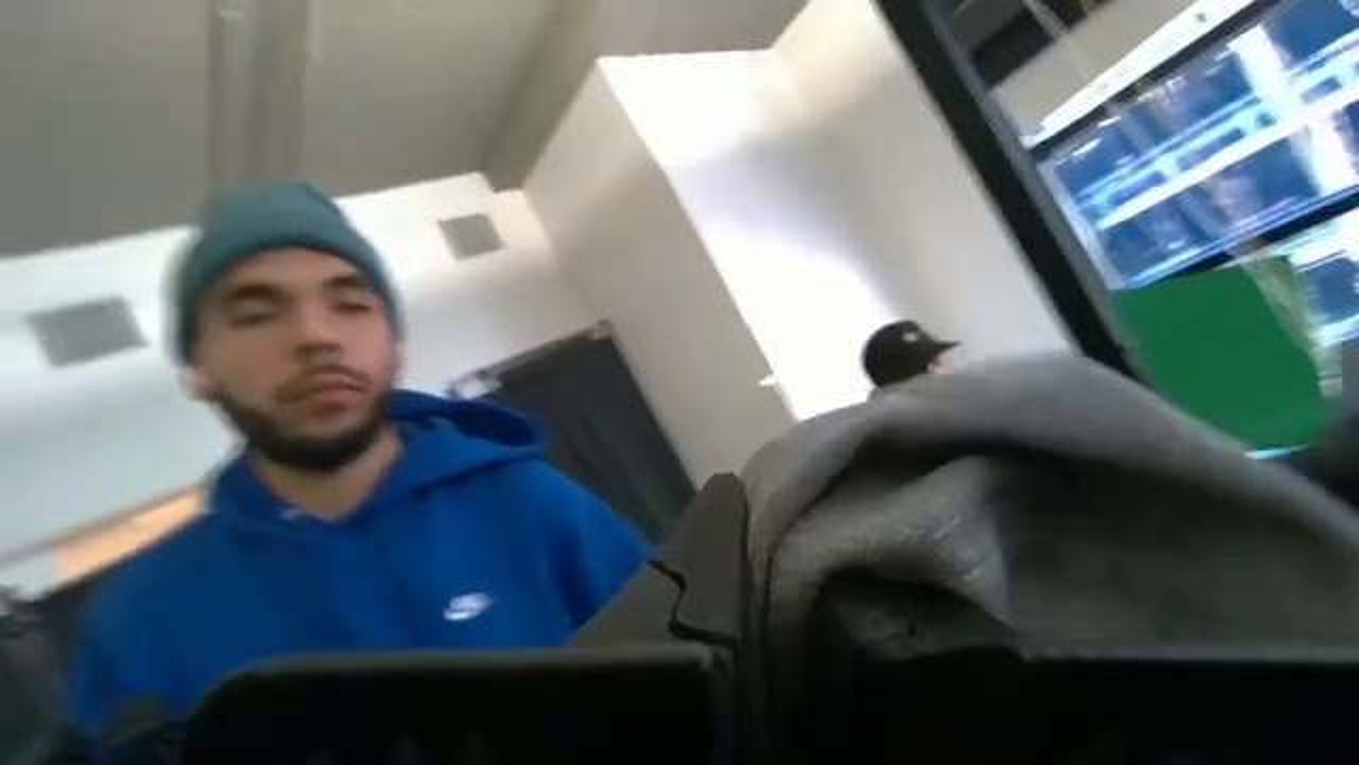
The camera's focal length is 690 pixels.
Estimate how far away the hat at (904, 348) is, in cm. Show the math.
Physical size ≈ 17.2 cm
Edges: (864, 369), (930, 335)
Size in the image = sqrt((930 - 864)^2 + (369 - 335)^2) = 74 px
Depth = focal length * physical size / size in the image = 690 * 17.2 / 74 = 160.4 cm
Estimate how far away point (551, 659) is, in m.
0.035
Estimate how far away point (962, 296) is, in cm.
326.8
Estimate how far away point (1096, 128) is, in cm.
340.1
